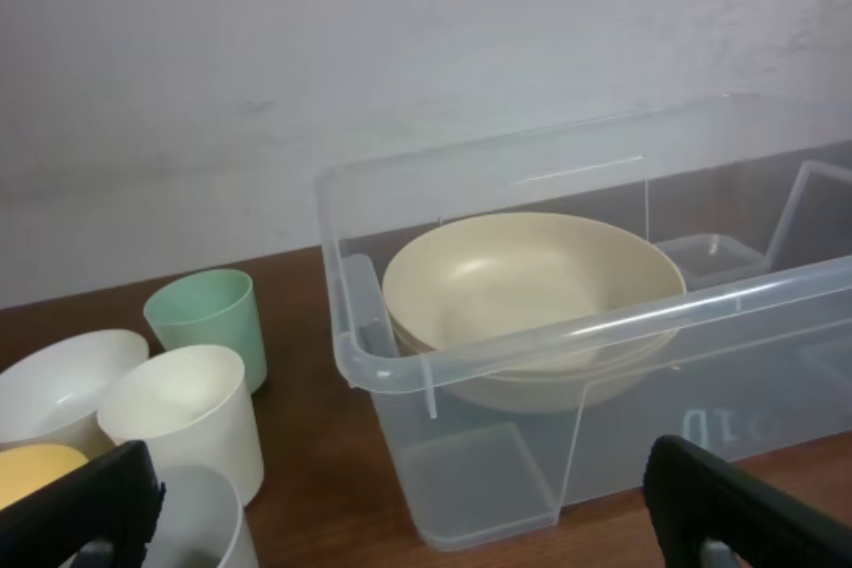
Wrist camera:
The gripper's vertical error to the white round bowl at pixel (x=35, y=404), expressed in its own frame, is 0.187 m down.
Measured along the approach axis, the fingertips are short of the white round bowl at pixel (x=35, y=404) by 0.244 m.
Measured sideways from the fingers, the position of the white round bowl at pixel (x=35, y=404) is 0.292 m left.
